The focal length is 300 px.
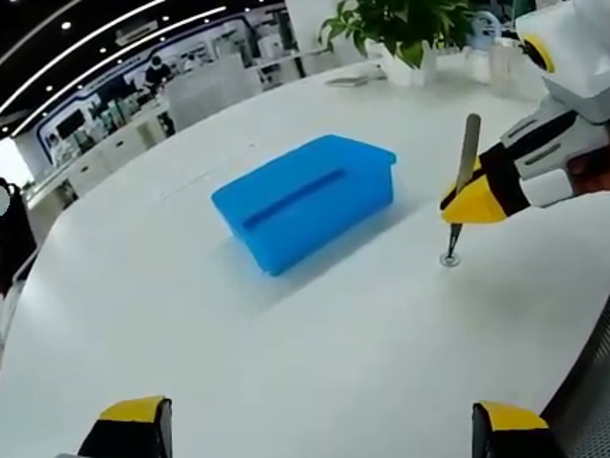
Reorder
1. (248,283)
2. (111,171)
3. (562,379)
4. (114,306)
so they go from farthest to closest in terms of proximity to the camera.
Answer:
(111,171), (114,306), (248,283), (562,379)

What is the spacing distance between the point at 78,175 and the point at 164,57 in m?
3.20

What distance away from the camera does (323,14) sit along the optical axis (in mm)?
2540

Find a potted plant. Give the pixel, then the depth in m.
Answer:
(407, 14), 0.473 m

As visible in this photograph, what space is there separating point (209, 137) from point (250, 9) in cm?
495.9

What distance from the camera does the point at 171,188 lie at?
54.3 cm

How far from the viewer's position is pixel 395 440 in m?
0.14

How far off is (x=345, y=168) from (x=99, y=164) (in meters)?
2.60

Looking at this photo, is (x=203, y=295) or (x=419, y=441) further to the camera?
(x=203, y=295)

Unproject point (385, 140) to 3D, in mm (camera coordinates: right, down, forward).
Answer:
(124, -142, 443)

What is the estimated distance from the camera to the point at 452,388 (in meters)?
0.15

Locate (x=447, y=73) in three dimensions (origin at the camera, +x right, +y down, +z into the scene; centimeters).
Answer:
(41.9, -48.5, 74.3)

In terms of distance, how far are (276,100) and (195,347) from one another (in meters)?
0.80

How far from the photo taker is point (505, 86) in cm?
50.4

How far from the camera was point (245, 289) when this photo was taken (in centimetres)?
27.2

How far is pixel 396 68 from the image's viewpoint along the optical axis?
2.233ft

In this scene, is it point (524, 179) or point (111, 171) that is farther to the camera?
point (111, 171)

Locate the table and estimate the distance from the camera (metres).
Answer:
(281,358), 0.206 metres

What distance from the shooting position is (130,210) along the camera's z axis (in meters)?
0.54
